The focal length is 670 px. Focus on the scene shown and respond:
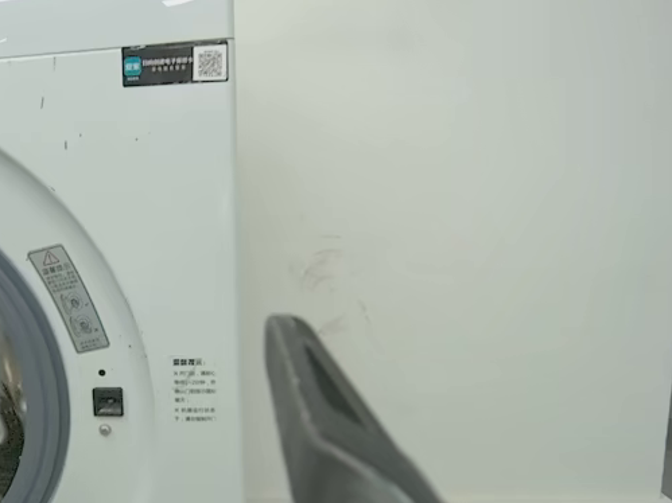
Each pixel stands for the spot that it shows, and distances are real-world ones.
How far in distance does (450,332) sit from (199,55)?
0.780m

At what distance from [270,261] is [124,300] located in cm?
61.3

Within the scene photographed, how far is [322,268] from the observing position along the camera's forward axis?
1072 mm

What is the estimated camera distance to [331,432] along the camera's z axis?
89mm

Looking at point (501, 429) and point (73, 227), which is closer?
point (73, 227)

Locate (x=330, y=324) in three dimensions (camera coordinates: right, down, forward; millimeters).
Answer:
(-12, 113, 1081)

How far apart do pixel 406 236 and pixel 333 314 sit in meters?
0.159

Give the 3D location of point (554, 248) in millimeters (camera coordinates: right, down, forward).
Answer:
(307, -3, 1130)

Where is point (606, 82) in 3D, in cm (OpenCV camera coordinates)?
(36.5, -23.7, 111.0)

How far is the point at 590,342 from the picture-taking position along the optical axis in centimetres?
116.1

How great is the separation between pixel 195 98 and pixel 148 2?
67 millimetres

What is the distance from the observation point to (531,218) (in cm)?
111.8

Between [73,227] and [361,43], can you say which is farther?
[361,43]

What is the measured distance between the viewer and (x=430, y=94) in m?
1.068

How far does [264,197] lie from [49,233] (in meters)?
0.618

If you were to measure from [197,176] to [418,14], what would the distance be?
710 mm

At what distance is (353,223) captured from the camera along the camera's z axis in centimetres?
107.2

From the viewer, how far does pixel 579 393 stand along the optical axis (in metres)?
1.168

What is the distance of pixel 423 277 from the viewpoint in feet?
3.605

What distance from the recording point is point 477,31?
3.500ft

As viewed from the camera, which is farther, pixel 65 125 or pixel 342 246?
pixel 342 246
